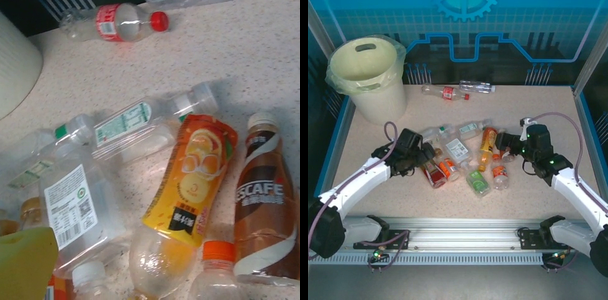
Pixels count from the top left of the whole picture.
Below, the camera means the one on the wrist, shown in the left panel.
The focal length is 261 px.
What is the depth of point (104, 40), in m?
0.514
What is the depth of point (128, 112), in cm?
31.4
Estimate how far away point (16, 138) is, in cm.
48.3
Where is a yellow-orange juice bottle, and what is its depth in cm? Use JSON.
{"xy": [196, 181], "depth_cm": 24.4}
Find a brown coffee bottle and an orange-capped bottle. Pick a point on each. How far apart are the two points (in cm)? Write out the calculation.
Brown coffee bottle: pixel (265, 208), depth ≈ 20.6 cm
Orange-capped bottle: pixel (218, 273), depth ≈ 22.8 cm
Offset in the image plane ≈ 7.2 cm
Depth offset = 22.8 − 20.6 = 2.2 cm
Distance = √(offset in the image plane² + depth offset²) = √(7.2² + 2.2²) = 7.5 cm
